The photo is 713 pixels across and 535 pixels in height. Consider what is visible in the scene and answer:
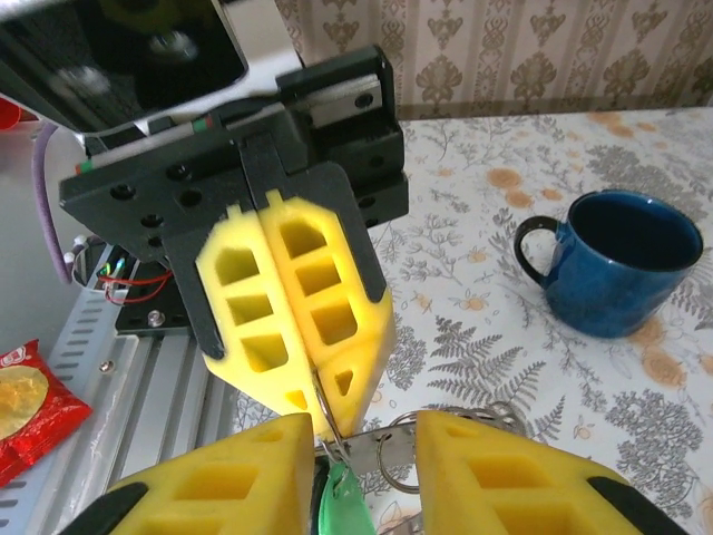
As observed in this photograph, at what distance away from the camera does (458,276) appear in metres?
0.395

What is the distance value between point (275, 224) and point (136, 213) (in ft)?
0.149

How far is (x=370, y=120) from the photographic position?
0.142m

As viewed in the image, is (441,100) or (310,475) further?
(441,100)

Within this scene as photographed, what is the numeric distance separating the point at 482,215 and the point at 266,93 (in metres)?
0.366

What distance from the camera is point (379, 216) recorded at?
0.169 meters

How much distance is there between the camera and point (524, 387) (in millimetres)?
318

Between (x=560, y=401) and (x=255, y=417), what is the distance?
0.218 metres

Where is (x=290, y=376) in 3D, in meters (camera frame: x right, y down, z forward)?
(-0.017, 0.027, 0.108)

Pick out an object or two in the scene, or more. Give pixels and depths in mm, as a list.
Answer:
- green key (337,505): 110 mm

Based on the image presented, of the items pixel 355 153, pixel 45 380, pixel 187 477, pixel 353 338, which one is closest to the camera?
pixel 187 477

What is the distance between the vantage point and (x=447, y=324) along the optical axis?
35.8 cm

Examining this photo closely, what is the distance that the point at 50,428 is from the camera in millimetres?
288

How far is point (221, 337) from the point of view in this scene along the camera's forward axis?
10.9cm

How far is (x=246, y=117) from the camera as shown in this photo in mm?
119

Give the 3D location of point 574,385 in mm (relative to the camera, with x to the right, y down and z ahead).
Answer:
(158, 87, 317)

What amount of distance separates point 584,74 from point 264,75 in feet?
2.251

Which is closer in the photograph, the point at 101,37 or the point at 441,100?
the point at 101,37
